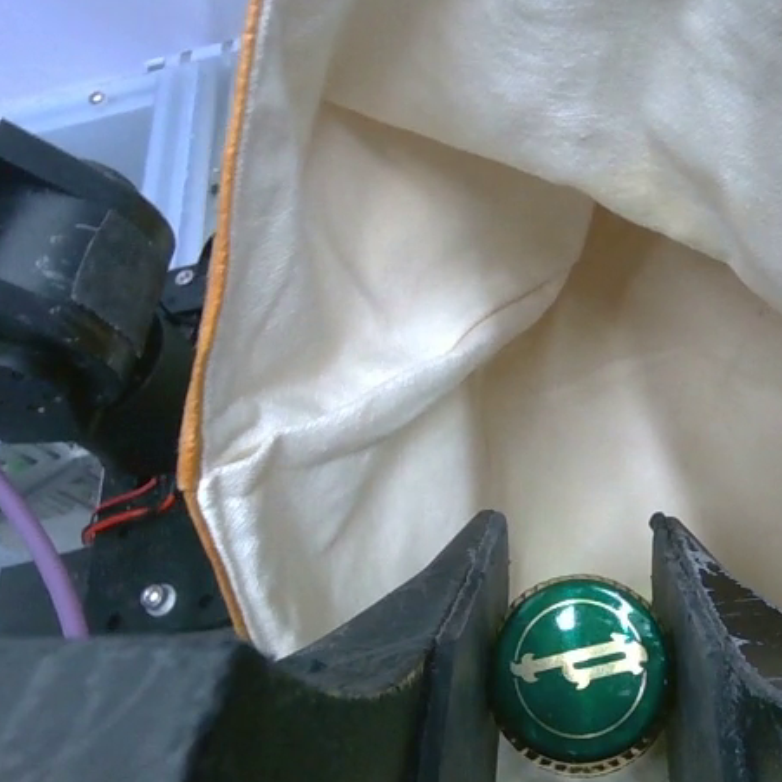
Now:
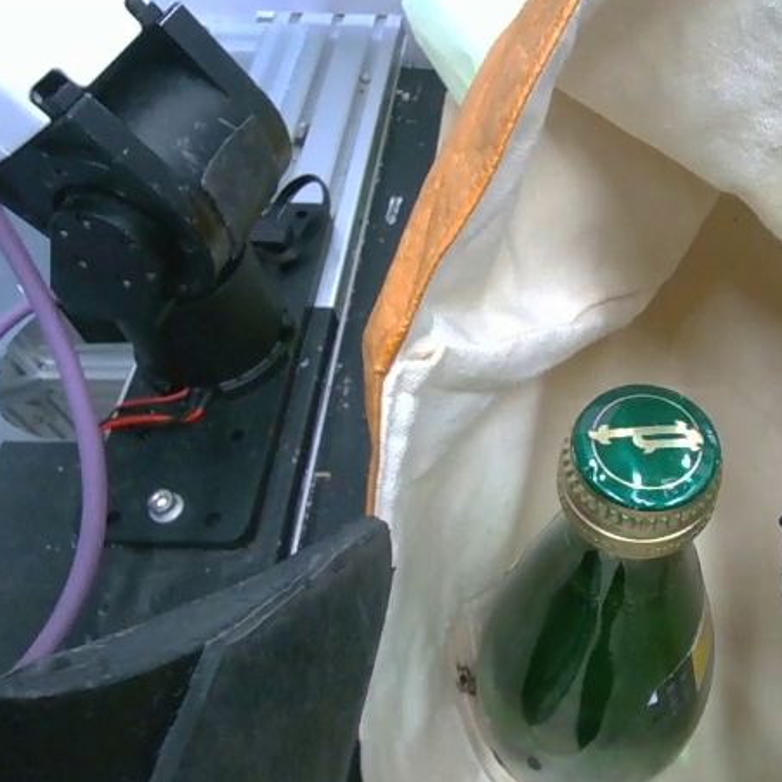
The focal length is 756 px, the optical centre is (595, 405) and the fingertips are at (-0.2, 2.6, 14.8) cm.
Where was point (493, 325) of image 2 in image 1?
[354, 380]
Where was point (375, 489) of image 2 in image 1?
[235, 597]
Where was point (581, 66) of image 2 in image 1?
[368, 87]
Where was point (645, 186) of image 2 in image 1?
[509, 180]
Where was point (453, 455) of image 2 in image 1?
[365, 510]
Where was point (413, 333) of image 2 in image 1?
[216, 440]
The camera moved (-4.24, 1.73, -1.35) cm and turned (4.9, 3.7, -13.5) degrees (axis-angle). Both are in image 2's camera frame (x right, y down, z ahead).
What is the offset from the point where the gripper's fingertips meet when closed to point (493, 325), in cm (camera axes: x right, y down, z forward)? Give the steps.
In image 1: (354, 380)
Lens distortion: small
Corrected for the turn = (354, 380) rotated by (-4.9, -3.7, 13.5) degrees = (305, 382)
Parallax in x = 305 - 493 = -188 px
Pixels from centre = 305 - 595 = -290 px
Depth = (focal length * move right - pixels from centre * move ahead) / parallax = (756 * (-4.24) - (-290) * (-1.35)) / (-188) = (-3205.44 - 391.5) / (-188) = -3596.94 / (-188) = 19.1 cm
Right of the camera = (x - centre x) * depth / focal length = (493 - 595) * 19.1 / 756 = -2.6 cm
Down from the camera = (y - centre y) * depth / focal length = (325 - 405) * 19.1 / 756 = -2.0 cm
From the fingertips = (right, down, depth) - fingertips = (-2.6, -2.0, 19.1) - (-0.2, 2.6, 14.8) = (-2.4, -4.6, 4.3) cm
Between the fingers? no
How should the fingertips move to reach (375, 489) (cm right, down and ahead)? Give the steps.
In image 1: (235, 597)
Lens distortion: small
Corrected for the turn = (235, 597) rotated by (-4.9, -3.7, 13.5) degrees = (120, 574)
Parallax in x = 120 - 375 = -255 px
Pixels from centre = 120 - 595 = -475 px
Depth = (focal length * move right - pixels from centre * move ahead) / parallax = (756 * (-4.24) - (-475) * (-1.35)) / (-255) = (-3205.44 - 641.25) / (-255) = -3846.69 / (-255) = 15.1 cm
Right of the camera = (x - centre x) * depth / focal length = (375 - 595) * 15.1 / 756 = -4.4 cm
Down from the camera = (y - centre y) * depth / focal length = (489 - 405) * 15.1 / 756 = 1.7 cm
From the fingertips = (right, down, depth) - fingertips = (-4.4, 1.7, 15.1) - (-0.2, 2.6, 14.8) = (-4.2, -0.9, 0.3) cm
Between the fingers? maybe
